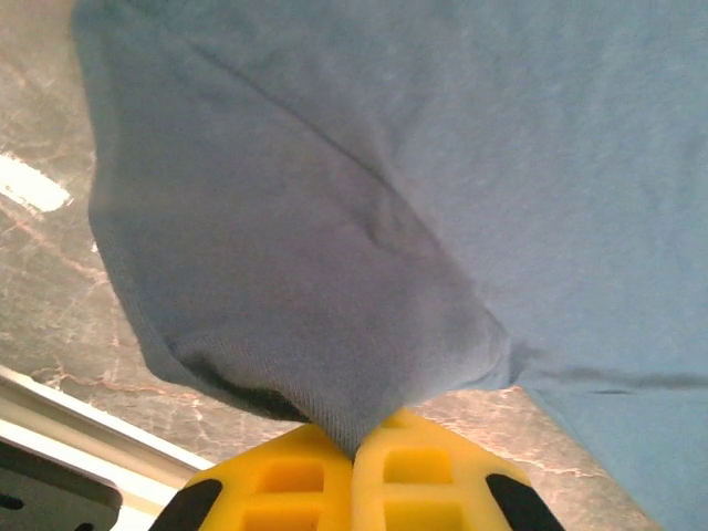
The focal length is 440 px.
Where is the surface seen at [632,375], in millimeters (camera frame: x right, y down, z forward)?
(170, 65, 258)

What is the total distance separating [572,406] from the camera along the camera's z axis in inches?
9.99

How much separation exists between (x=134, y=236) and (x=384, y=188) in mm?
93

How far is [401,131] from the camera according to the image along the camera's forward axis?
0.167 m

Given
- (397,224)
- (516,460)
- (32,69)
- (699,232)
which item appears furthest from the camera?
(516,460)

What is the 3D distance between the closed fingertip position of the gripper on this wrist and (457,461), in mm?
30

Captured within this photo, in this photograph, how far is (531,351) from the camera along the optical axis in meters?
0.225

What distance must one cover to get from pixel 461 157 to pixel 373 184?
0.039 m

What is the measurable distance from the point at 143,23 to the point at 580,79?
0.543ft

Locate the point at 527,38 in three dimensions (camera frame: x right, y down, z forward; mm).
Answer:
(69, -88, 166)

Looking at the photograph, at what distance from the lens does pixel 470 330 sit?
20.1 centimetres

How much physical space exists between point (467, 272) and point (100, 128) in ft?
0.508

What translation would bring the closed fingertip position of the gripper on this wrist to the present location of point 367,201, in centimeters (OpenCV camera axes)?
(0.6, -6.0, 7.9)

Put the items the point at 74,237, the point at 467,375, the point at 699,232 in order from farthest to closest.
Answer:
the point at 699,232
the point at 467,375
the point at 74,237

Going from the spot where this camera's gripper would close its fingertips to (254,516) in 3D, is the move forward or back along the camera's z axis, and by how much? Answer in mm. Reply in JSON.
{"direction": "back", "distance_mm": 35}

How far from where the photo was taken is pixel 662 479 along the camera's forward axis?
0.311 metres

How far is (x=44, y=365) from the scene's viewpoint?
165 mm

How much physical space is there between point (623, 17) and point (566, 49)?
0.027m

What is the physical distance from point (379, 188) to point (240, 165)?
0.054 m

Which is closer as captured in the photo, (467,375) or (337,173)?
(337,173)

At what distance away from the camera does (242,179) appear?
15.6cm

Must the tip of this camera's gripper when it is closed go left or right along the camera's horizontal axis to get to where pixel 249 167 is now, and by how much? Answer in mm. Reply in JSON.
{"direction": "left", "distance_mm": 37}

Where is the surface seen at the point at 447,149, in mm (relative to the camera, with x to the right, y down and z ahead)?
(40, -47, 175)

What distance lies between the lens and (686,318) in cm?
25.1

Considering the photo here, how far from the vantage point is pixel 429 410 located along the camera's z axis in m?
0.225

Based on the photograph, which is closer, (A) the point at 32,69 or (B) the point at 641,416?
(A) the point at 32,69
